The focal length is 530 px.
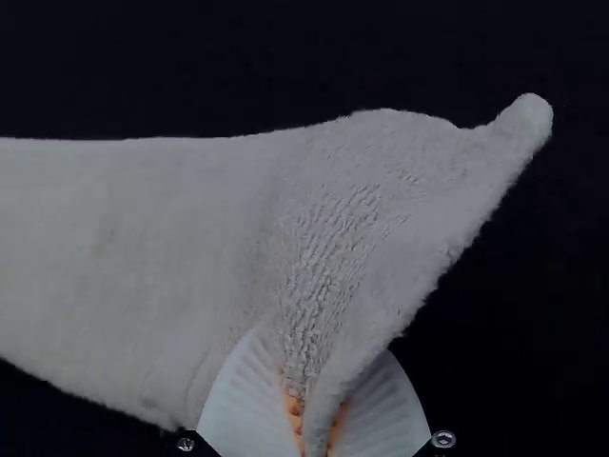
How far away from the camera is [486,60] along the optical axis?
0.760ft

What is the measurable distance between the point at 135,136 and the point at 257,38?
8.5 centimetres

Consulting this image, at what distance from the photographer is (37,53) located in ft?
1.054

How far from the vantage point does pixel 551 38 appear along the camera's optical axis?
0.231 meters

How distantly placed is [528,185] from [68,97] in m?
0.266

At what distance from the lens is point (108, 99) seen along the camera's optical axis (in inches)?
10.79

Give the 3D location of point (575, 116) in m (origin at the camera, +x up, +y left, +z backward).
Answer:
(0.057, -0.123, -0.209)

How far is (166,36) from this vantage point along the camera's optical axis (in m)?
0.288

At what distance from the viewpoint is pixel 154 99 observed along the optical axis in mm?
264

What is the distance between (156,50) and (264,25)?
0.221 ft

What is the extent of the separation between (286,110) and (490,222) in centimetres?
10.7

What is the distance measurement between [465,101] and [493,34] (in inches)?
2.06

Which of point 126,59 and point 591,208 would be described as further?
point 126,59

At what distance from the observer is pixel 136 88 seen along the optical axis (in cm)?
27.2

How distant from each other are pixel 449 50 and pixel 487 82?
1.08 inches

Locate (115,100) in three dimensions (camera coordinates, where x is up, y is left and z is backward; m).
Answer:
(0.080, 0.112, -0.272)

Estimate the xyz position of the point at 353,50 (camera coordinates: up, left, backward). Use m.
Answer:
(0.095, -0.021, -0.250)

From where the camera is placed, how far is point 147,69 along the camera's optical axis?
0.277 metres

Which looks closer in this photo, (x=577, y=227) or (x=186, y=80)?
(x=577, y=227)

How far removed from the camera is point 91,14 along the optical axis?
12.75 inches

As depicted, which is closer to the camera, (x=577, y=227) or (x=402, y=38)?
(x=577, y=227)
